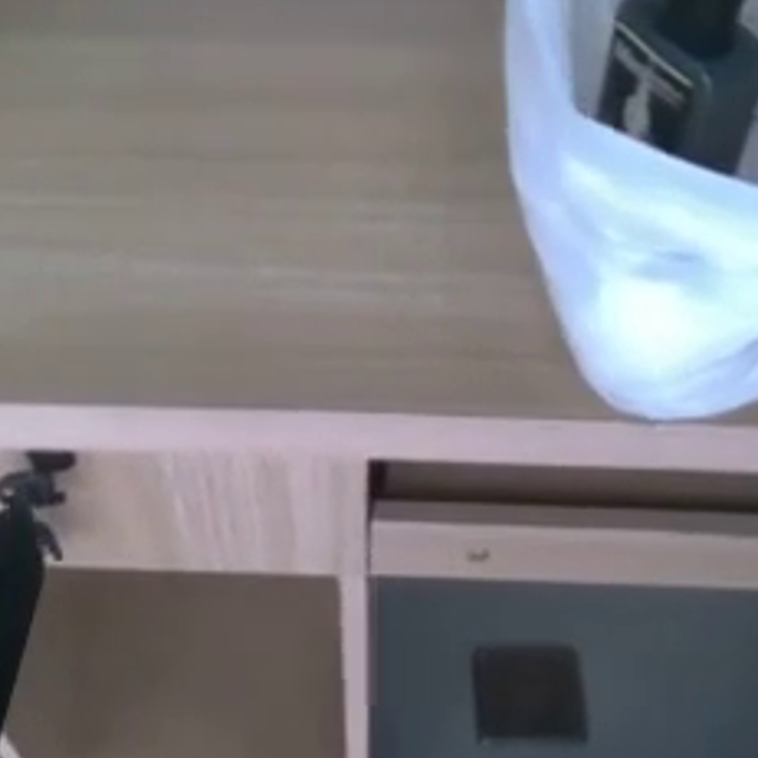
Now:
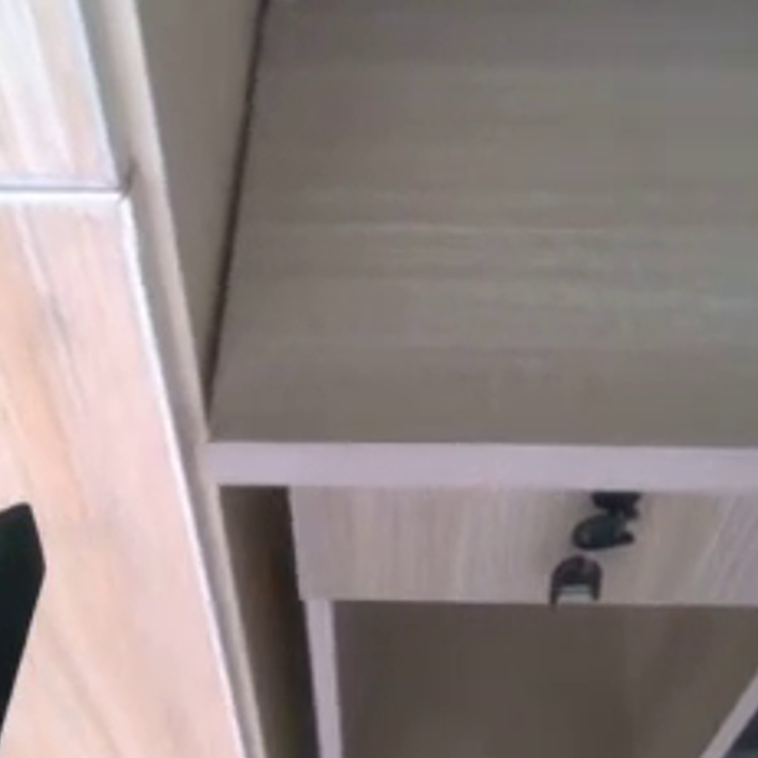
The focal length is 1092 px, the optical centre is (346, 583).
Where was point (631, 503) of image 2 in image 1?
[69, 463]
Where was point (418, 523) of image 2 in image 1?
out of view
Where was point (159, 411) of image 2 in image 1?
out of view
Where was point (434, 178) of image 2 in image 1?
out of view
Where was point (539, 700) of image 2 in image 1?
[274, 681]
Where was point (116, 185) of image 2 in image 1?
out of view
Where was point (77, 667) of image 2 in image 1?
out of view
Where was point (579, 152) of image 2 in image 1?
[79, 124]
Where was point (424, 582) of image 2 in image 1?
out of view
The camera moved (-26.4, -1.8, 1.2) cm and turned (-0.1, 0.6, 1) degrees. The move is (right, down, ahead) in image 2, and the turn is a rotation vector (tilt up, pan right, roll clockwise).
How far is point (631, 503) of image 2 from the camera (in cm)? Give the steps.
Same point in image 1: (69, 463)
Lens distortion: small
Without the rotation = (69, 463) rotated by (0.1, -0.6, -1) degrees = (55, 466)
Shift in x = 55 − 631 = -576 px
Pixels from centre = 55 − 346 = -291 px
Depth = (focal length × move right − pixels from centre × move ahead) ÷ shift = (1092 × (-26.4) − (-291) × 1.2) ÷ (-576) = (-28828.8 − (-349.2)) ÷ (-576) = -28479.6 ÷ (-576) = 49.4 cm
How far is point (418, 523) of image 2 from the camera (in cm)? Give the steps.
Same point in image 1: out of view, so can't triangulate
Depth ≈ 50.9 cm
